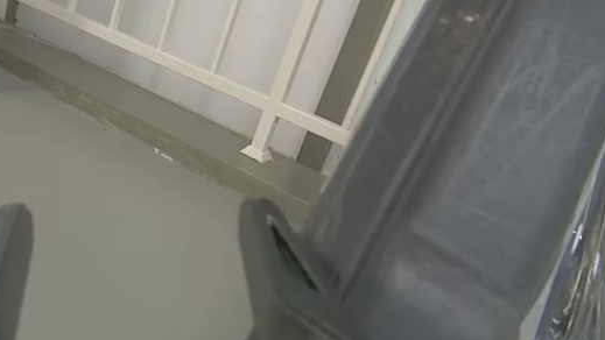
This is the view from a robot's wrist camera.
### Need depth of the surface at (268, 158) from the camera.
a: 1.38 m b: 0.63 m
a

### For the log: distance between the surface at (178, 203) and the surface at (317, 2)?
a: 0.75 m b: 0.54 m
b

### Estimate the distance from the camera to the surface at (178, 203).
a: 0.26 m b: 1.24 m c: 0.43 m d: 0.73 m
b

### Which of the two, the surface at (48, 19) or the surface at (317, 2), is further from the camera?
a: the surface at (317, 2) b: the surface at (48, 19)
b

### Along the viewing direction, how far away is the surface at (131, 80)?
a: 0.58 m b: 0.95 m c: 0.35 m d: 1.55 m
d

